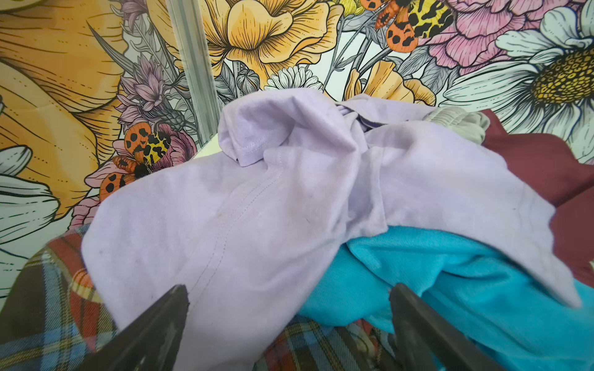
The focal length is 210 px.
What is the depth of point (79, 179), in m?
0.252
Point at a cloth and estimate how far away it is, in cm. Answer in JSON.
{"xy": [535, 334], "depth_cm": 9.8}
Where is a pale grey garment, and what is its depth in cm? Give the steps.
Pixel: (236, 224)
Opposite edges: (85, 263), (519, 179)
Size in the image = √((519 − 85)² + (263 − 179)²) = 442 px
Actual size ≈ 28.8 cm
Depth = focal length × actual size ÷ size in the image = 210 × 28.8 ÷ 442 = 13.7 cm
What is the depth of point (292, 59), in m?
0.396
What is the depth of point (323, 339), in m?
0.127
